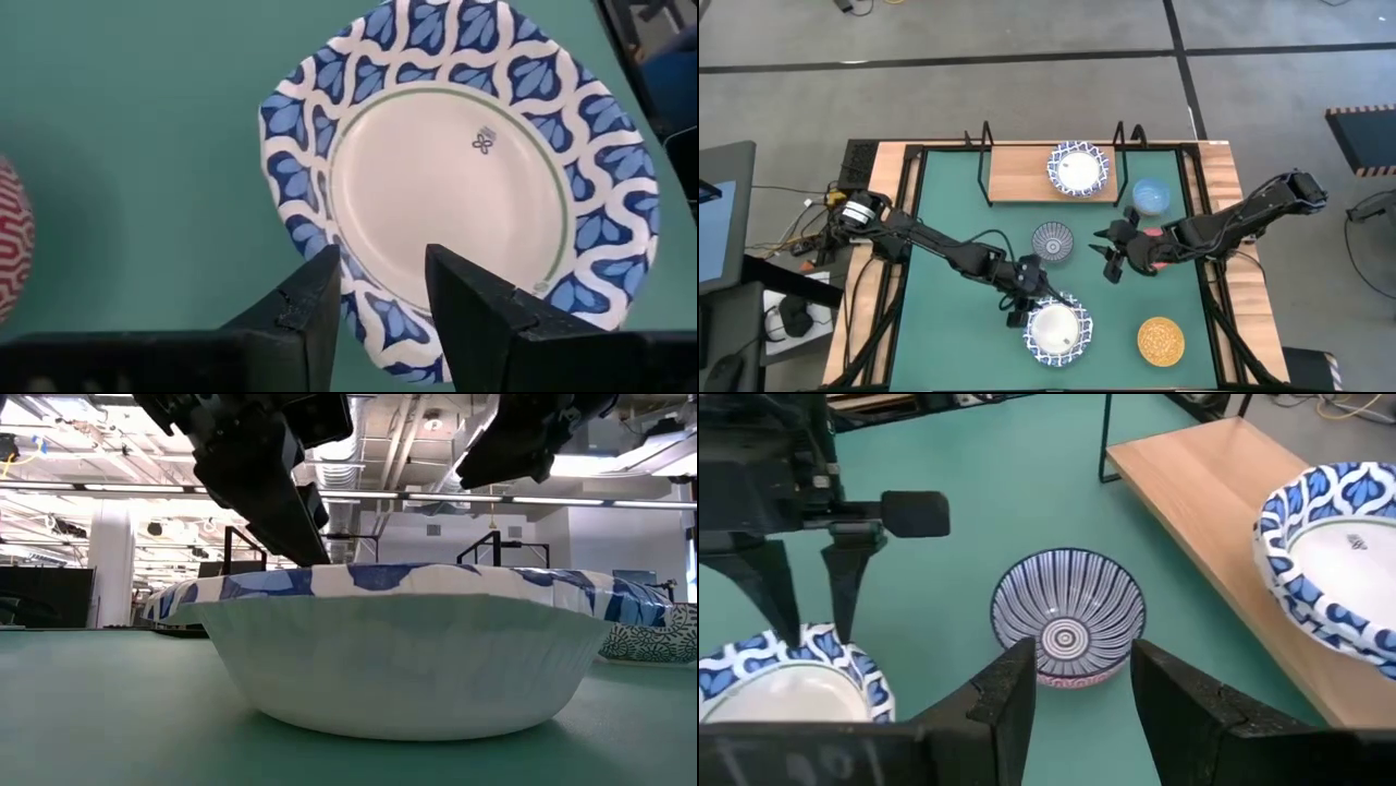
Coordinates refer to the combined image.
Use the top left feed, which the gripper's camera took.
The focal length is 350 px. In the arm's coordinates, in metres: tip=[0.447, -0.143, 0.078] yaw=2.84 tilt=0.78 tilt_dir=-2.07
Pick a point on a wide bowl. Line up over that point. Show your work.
Wide bowl: at (457, 186)
Where the gripper would land: (366, 276)
Error right in the image ≈ 0.057 m
Error up in the image ≈ 0.055 m
Image right, in the arm's axes = (cos(yaw), sin(yaw)) = (cos(2.84), sin(2.84)) = (-0.955, 0.297)
Image up, in the arm's axes = (-sin(yaw), cos(yaw)) = (-0.297, -0.955)
Move = error right * image right + error up * image up = 0.057 * (-0.955, 0.297) + 0.055 * (-0.297, -0.955) = (-0.071, -0.036) m
Goal = tip + move = (0.447, -0.143) + (-0.071, -0.036) = (0.376, -0.179) m
Length of the move = sqrt((-0.071)^2 + (-0.036)^2) = 0.080 m
Lined up before the move (within 0.02 m)? 0.080 >= 0.02, so no
